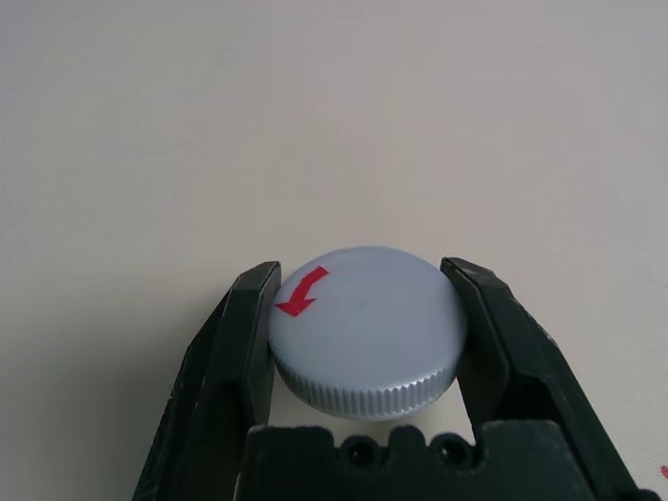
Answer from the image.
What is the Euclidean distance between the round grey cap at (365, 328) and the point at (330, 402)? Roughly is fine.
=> 2 centimetres
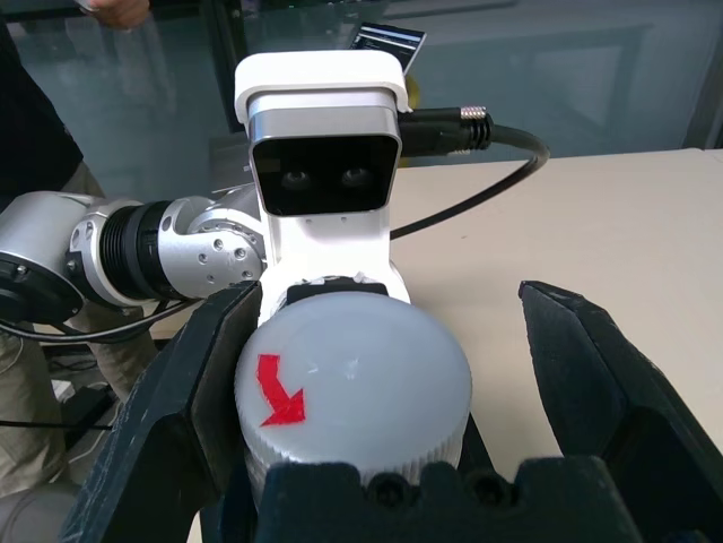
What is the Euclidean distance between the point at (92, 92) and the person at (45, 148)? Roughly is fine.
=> 51 centimetres
